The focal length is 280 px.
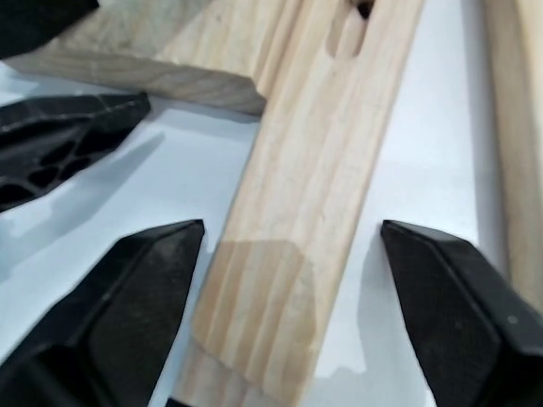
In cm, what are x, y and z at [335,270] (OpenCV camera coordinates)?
(1.9, 2.0, 8.3)

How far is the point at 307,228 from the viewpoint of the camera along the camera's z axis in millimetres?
87

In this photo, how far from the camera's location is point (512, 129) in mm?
92

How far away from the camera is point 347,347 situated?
90 mm

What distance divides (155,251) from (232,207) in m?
0.03

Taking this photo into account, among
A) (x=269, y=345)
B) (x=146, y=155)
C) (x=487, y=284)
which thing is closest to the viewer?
(x=487, y=284)

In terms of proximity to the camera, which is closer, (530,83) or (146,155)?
(530,83)

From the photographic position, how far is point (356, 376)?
0.09 meters

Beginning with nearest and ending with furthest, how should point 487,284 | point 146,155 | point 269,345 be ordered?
point 487,284 → point 269,345 → point 146,155

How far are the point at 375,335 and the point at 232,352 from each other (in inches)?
1.79

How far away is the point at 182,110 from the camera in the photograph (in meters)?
0.13

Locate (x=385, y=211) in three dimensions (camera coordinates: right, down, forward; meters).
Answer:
(0.041, 0.003, 0.101)

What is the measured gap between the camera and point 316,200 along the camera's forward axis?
0.289 feet

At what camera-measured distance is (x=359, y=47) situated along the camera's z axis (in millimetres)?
95

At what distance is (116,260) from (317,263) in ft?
0.17

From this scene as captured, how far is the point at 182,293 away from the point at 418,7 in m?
0.12

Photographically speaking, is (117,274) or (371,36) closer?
(117,274)

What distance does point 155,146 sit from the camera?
0.407 feet

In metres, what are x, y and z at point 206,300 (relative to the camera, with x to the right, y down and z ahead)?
(-0.020, 0.030, 0.089)

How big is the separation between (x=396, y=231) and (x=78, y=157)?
0.10m

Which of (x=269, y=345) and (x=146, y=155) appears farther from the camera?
(x=146, y=155)

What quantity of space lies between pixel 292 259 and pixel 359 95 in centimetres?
5.6

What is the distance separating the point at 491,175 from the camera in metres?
0.10
